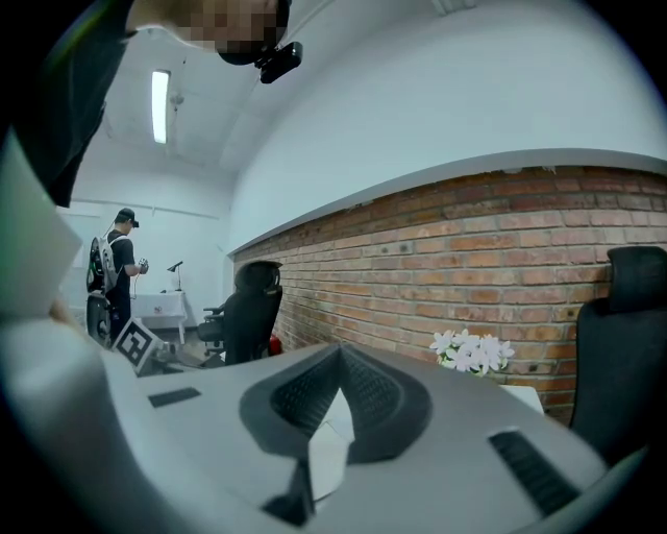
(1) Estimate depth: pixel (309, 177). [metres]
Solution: 0.855 metres
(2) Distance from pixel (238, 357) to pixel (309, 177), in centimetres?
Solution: 104.2 centimetres
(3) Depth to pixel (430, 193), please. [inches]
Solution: 20.9 inches
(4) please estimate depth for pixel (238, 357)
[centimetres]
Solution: 63.3 centimetres
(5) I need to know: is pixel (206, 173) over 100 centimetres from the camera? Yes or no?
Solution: yes
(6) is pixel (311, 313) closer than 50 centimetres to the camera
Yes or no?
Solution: no
